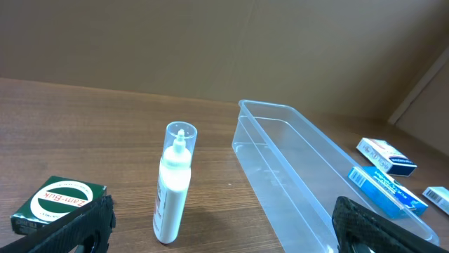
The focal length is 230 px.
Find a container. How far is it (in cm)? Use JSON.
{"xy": [307, 164], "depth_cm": 43.3}
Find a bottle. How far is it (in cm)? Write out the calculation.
Location: (173, 180)
Edges: (158, 180), (189, 185)
Span in pixels = sqrt((189 - 158)**2 + (185 - 180)**2) = 31 px
True span ~ 3.0 cm
Depth = focal length * true span / span in pixels = 230 * 3.0 / 31 = 22.3 cm
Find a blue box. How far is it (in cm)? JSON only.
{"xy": [389, 194], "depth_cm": 29.3}
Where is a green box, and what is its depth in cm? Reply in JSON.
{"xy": [64, 194], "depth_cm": 25.3}
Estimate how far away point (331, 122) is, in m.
0.763
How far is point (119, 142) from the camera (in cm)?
39.6
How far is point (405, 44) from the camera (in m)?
0.755
